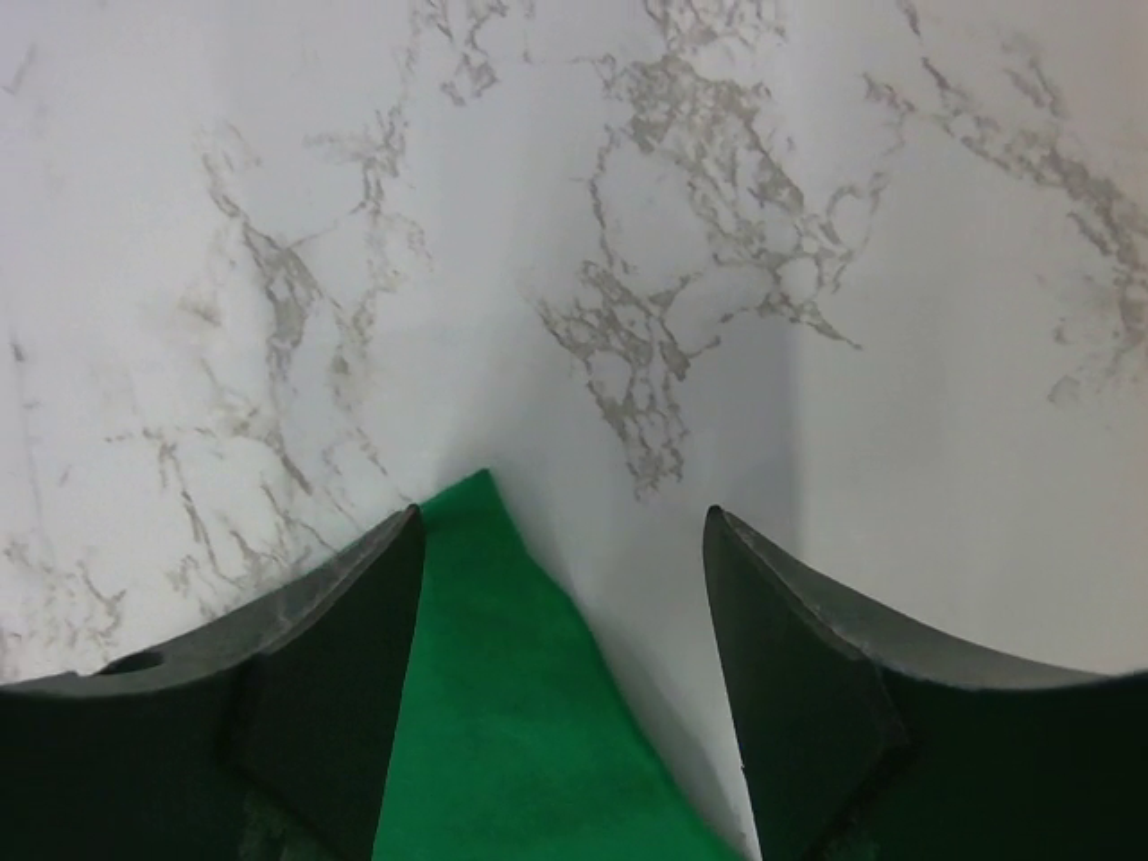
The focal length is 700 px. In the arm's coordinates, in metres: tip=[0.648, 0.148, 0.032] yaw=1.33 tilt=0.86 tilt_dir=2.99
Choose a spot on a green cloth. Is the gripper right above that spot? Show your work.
Green cloth: pixel (524, 761)
Where the gripper would land: (566, 524)
Gap right in the image ≈ -0.009 m
Gap up in the image ≈ -0.054 m
Image right, in the arm's axes = (cos(yaw), sin(yaw)) = (cos(1.33), sin(1.33)) = (0.238, 0.971)
Image up, in the arm's axes = (-sin(yaw), cos(yaw)) = (-0.971, 0.238)
Move = gap right × image right + gap up × image up = -0.009 × (0.238, 0.971) + (-0.054) × (-0.971, 0.238) = (0.050, -0.022) m
New position = tip + move = (0.648, 0.148) + (0.050, -0.022) = (0.698, 0.126) m
Distance to move = √(0.050² + (-0.022)²) = 0.055 m
Lined up (within 0.02 m)? 0.055 ≥ 0.02, so no
